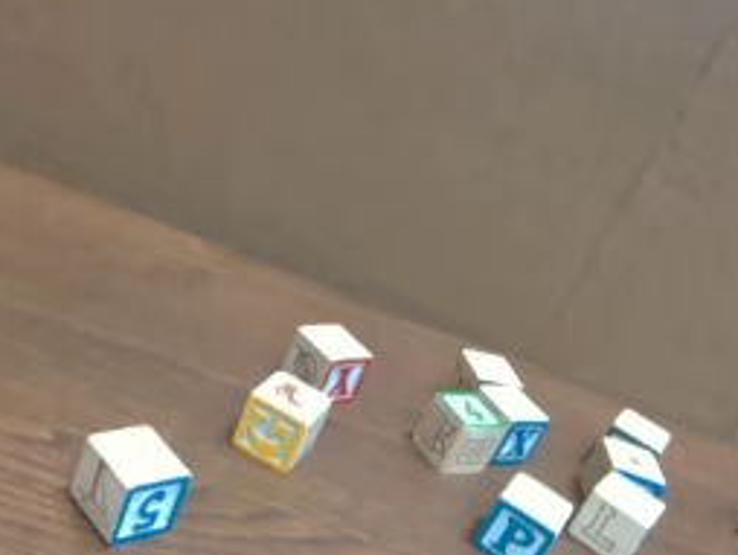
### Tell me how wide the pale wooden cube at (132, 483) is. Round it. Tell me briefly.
4 cm, roughly.

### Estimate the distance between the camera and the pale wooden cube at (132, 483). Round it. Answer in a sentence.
The pale wooden cube at (132, 483) sits about 34 cm away.

